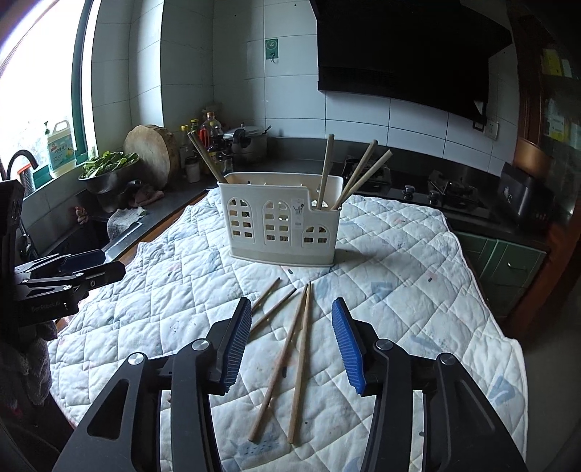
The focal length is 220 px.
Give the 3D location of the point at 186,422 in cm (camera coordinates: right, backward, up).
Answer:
(-2.8, -4.2, -4.8)

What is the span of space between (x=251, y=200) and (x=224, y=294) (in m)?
0.149

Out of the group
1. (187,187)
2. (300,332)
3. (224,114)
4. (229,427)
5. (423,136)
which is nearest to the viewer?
(229,427)

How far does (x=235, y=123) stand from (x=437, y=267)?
48.49 inches

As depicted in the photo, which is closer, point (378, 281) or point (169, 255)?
point (378, 281)

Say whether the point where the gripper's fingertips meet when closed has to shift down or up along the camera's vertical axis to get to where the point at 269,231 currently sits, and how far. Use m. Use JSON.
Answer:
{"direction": "up", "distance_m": 0.061}

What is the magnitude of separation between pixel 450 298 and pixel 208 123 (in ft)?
3.320

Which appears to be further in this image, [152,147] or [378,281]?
[152,147]

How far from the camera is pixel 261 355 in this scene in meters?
0.244

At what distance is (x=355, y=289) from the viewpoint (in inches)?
13.28

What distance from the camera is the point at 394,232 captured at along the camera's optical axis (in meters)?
0.470

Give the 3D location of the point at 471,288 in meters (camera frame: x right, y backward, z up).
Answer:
(0.344, -0.315, -0.077)

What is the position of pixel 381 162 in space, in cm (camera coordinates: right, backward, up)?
(11.7, -25.5, 10.8)

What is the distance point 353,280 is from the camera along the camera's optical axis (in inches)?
14.01

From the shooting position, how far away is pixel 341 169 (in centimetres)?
97.3

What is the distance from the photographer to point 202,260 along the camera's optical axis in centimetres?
39.9

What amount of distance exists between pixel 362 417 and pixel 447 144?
4.102 feet

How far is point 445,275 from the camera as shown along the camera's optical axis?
0.350 metres

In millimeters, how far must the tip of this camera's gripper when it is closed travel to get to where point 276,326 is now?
170

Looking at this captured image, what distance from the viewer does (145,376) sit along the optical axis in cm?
5.7

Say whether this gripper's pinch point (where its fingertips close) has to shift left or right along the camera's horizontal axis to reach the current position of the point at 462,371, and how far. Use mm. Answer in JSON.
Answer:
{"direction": "right", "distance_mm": 61}

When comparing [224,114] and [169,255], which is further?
[224,114]

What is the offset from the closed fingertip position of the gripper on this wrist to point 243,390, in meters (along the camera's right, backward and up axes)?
(-0.052, -0.077, -0.121)

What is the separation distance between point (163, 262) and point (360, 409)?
0.417 metres

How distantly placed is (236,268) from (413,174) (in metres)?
1.046

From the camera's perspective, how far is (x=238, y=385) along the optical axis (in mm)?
212

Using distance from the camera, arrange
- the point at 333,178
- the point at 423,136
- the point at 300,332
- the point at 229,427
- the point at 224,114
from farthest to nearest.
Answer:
the point at 224,114
the point at 423,136
the point at 333,178
the point at 300,332
the point at 229,427
